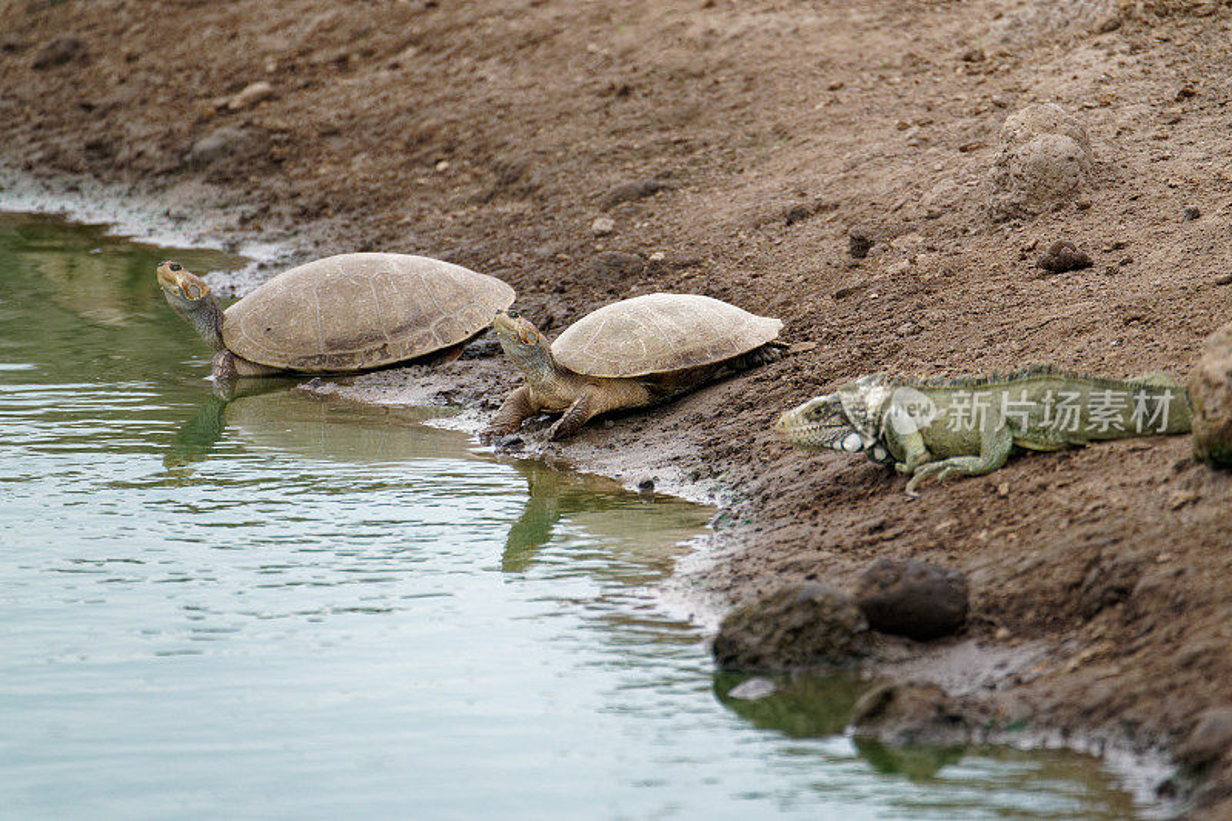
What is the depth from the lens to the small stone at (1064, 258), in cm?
1654.7
